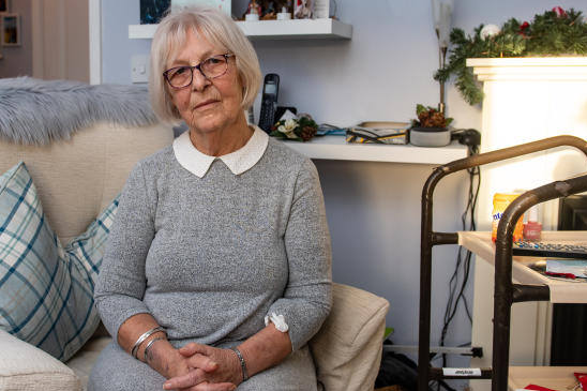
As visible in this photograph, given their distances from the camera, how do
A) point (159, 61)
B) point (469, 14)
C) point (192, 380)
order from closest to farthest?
1. point (192, 380)
2. point (159, 61)
3. point (469, 14)

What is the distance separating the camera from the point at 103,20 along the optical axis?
2.41 m

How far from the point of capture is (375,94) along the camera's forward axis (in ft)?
7.11

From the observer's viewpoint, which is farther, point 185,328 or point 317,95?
point 317,95

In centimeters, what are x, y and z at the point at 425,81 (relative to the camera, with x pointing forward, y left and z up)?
(211, -42, 36)

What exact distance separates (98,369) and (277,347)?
365 millimetres

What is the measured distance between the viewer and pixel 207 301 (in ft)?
4.34

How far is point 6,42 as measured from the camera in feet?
13.7

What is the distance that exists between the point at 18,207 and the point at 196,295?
18.6 inches

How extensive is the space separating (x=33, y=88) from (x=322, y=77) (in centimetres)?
97

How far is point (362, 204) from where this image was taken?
7.36 ft

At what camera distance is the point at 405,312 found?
7.40ft

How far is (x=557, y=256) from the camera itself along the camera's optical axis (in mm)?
1242

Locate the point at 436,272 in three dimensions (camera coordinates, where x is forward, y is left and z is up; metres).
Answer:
(2.20, -0.46, -0.25)

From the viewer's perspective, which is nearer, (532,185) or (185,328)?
(185,328)

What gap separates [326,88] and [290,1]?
31 centimetres

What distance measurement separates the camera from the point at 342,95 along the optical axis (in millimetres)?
2200

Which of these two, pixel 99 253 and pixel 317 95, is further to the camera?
pixel 317 95

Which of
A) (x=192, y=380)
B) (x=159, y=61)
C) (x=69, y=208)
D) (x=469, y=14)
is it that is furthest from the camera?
(x=469, y=14)

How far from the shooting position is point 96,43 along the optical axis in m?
2.42

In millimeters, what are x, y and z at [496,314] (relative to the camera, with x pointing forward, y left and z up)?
(1045, -309, -182)

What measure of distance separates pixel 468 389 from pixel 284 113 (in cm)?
99

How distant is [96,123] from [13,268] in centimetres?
55
